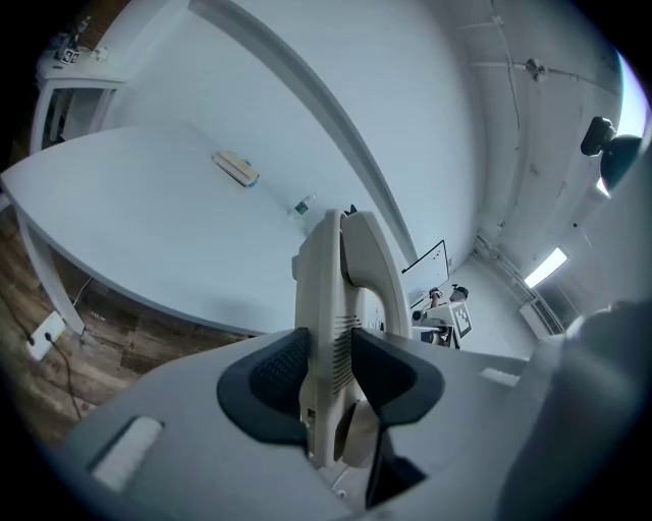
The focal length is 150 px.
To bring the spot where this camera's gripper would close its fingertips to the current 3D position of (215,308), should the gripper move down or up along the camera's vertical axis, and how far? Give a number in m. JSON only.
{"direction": "down", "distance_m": 0.041}

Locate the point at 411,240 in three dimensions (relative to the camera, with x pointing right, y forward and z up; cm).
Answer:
(108.3, 186.7, 23.4)

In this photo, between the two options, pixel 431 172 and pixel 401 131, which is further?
pixel 431 172

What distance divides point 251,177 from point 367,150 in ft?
3.004

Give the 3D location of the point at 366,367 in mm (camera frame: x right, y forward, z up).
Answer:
(25, 89, -74)

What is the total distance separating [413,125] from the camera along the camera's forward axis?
98.5 cm

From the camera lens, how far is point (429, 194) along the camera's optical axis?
4.938 ft

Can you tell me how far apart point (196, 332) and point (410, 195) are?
2066 millimetres

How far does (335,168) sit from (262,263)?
107.8cm

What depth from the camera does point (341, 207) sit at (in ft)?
4.605

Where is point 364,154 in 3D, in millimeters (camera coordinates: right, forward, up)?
(304, 1142, 887)

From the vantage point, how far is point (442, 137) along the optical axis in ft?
3.693

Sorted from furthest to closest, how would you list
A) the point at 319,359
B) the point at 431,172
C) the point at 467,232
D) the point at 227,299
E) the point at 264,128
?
1. the point at 467,232
2. the point at 431,172
3. the point at 264,128
4. the point at 227,299
5. the point at 319,359

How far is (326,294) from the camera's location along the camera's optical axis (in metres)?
0.111

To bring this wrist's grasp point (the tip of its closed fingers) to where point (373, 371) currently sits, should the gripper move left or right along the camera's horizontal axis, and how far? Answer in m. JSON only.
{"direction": "right", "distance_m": 0.020}

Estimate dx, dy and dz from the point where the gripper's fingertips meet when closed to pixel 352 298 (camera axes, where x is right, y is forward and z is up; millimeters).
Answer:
(12, 11, 21)

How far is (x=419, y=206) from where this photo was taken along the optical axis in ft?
5.082

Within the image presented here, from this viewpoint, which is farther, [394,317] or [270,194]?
[270,194]

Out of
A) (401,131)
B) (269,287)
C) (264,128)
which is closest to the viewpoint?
(269,287)

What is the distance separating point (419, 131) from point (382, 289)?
168.1cm

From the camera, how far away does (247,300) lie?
12.47 inches

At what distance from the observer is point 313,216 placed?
136.2cm

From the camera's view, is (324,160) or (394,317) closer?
(394,317)

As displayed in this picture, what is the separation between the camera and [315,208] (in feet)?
4.344

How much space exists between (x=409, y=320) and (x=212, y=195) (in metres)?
0.614

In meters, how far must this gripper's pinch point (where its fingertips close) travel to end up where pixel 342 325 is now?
0.004

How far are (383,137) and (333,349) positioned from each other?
4.677 feet
